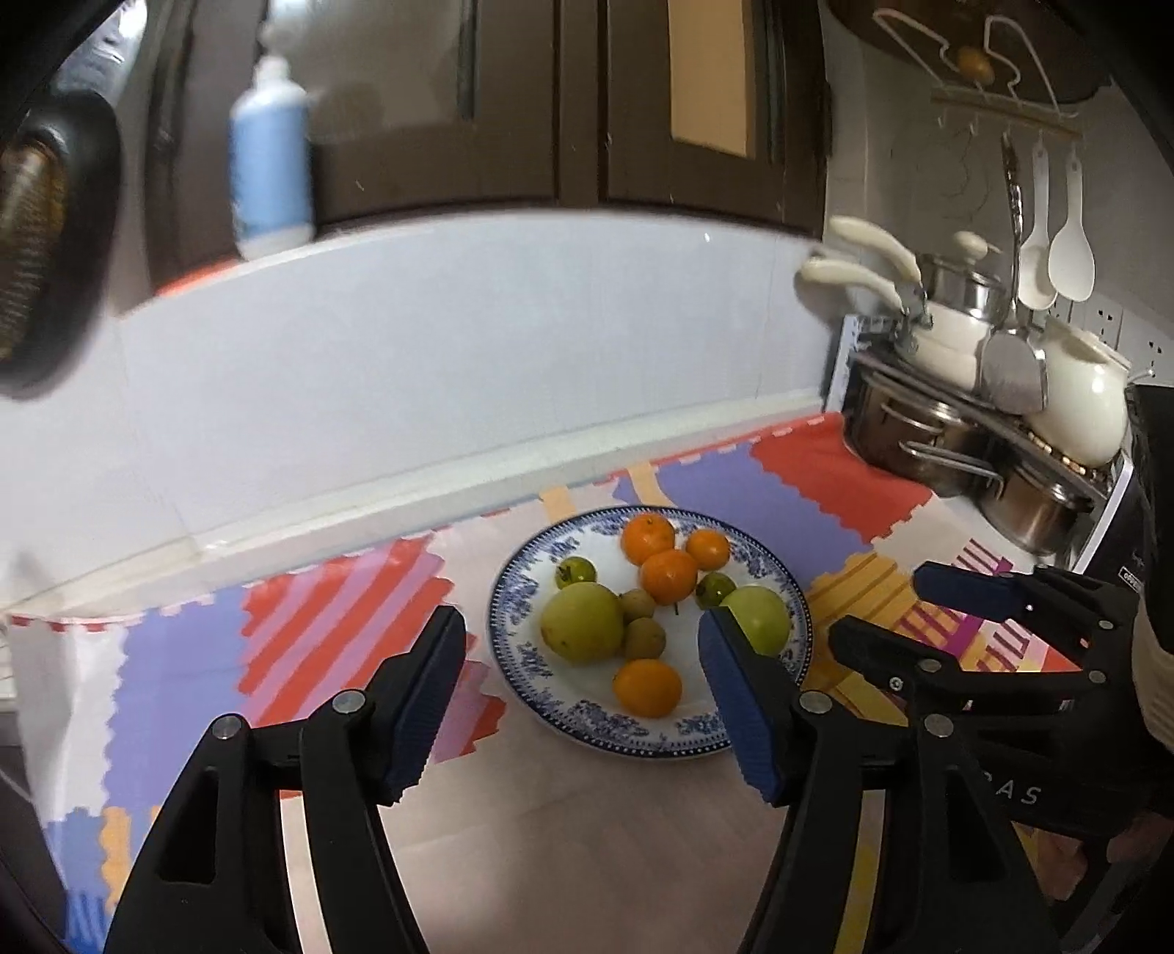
(1) What's the grasp width for the large yellow-green fruit at column 580, row 624?
Solution: 4.7 cm
